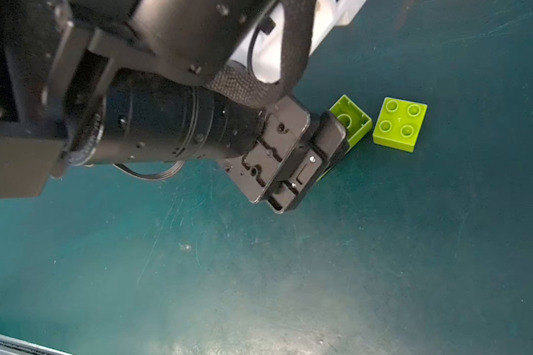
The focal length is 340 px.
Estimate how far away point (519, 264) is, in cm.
24.3
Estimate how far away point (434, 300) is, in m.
0.260
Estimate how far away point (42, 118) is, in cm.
11.4
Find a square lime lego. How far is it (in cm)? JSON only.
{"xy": [401, 114], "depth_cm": 27.1}
